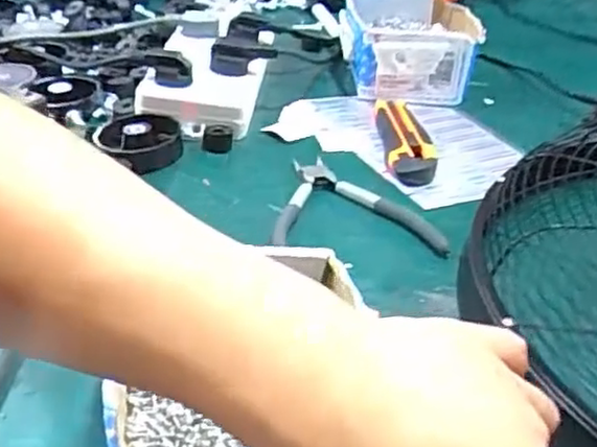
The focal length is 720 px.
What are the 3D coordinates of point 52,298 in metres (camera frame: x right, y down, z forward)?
(-0.061, 0.019, 0.178)

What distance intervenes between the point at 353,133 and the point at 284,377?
476mm

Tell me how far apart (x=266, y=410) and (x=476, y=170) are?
45.4 cm

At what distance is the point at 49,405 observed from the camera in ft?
1.168

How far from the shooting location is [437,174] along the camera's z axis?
0.587m

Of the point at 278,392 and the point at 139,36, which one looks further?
the point at 139,36

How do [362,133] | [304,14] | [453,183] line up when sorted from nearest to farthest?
[453,183] < [362,133] < [304,14]

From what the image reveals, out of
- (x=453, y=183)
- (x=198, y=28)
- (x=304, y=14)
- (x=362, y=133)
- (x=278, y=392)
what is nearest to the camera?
(x=278, y=392)

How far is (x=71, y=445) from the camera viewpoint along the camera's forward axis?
0.330 metres

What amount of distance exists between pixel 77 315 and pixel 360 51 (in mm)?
535

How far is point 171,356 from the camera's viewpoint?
0.179 metres

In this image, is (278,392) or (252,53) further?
(252,53)

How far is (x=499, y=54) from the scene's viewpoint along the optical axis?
0.797 m

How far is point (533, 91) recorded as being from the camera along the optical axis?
0.731 meters

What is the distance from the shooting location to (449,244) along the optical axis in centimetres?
48.9

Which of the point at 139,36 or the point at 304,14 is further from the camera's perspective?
the point at 304,14

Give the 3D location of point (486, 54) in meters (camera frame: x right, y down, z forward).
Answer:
(0.208, -0.187, 0.795)

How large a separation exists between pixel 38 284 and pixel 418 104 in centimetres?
56.2

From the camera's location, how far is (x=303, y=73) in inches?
29.01

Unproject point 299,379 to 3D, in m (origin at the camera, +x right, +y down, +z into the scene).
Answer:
(0.000, 0.039, 0.181)

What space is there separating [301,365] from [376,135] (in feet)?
1.536

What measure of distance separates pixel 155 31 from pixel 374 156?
0.276m

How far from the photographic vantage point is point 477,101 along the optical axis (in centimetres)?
72.0
